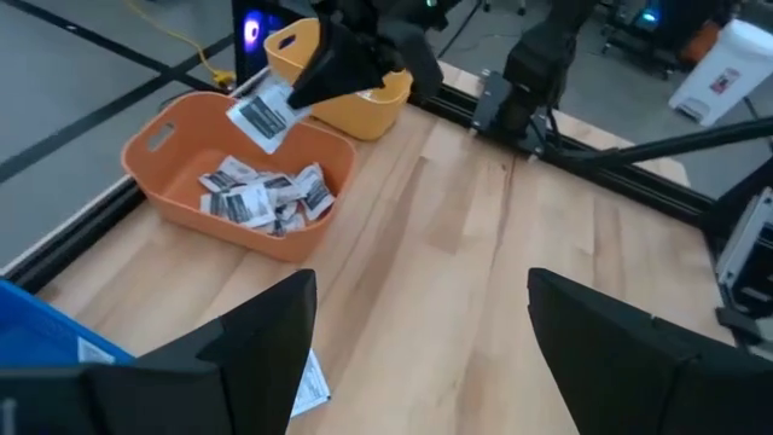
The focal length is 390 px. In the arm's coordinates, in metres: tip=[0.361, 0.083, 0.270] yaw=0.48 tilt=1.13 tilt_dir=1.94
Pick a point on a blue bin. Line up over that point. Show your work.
Blue bin: at (46, 340)
Where the gripper would land: below the image
Gap right in the image ~ -0.232 m
Gap up in the image ~ 0.085 m
Image right, in the arm's axes = (cos(yaw), sin(yaw)) = (cos(0.48), sin(0.48)) = (0.887, 0.462)
Image up, in the arm's axes = (-sin(yaw), cos(yaw)) = (-0.462, 0.887)
Move = gap right * image right + gap up * image up = -0.232 * (0.887, 0.462) + 0.085 * (-0.462, 0.887) = (-0.245, -0.032) m
Target = tip + move = (0.361, 0.083) + (-0.245, -0.032) = (0.116, 0.051) m
Distance to move = sqrt((-0.245)**2 + (-0.032)**2) = 0.247 m
Lined up before moving (within 0.02 m)? 0.247 >= 0.02, so no
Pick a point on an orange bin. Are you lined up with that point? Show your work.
Orange bin: at (167, 161)
Where the gripper would land: below the image
Gap right in the image ~ -0.205 m
Gap up in the image ~ 0.275 m
Image right, in the arm's axes = (cos(yaw), sin(yaw)) = (cos(0.48), sin(0.48)) = (0.887, 0.462)
Image up, in the arm's axes = (-sin(yaw), cos(yaw)) = (-0.462, 0.887)
Move = gap right * image right + gap up * image up = -0.205 * (0.887, 0.462) + 0.275 * (-0.462, 0.887) = (-0.309, 0.149) m
Target = tip + move = (0.361, 0.083) + (-0.309, 0.149) = (0.052, 0.232) m
Distance to move = sqrt((-0.309)**2 + 0.149**2) = 0.343 m
Lined up (within 0.02 m)? 0.343 >= 0.02, so no
